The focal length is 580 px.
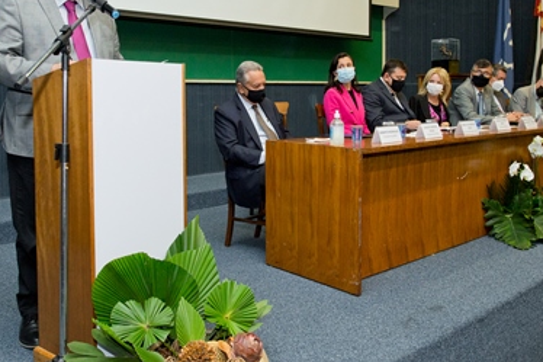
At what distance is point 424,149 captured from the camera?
2.80 metres

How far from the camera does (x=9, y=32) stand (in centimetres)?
172

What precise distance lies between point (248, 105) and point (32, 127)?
1.53 m

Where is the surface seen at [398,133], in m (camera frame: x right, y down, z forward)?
(0.58, -0.22, 2.66)

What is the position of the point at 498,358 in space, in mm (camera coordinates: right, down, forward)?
(849, 657, 2247)

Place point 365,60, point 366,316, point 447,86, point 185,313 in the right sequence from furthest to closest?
1. point 365,60
2. point 447,86
3. point 366,316
4. point 185,313

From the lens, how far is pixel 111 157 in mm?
1503

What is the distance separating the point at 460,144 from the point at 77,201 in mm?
2121

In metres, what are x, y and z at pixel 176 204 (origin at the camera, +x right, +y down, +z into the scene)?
(-0.28, 0.07, 1.71)

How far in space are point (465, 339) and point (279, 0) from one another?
387 centimetres

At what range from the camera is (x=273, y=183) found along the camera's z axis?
2.77 meters

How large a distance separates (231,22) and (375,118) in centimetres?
173

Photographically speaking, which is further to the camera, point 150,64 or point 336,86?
point 336,86

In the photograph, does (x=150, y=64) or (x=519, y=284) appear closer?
(x=150, y=64)

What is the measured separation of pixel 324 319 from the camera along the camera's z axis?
2.13m

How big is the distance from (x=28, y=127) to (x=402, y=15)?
228 inches

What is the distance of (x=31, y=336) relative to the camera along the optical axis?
1.89m

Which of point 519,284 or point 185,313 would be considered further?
point 519,284

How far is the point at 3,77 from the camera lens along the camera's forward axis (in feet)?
5.48

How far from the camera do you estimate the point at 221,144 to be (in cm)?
313

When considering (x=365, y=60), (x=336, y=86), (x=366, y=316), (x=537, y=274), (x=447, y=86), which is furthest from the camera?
(x=365, y=60)

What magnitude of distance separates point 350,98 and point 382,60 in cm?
346

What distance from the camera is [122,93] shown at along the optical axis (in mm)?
1518
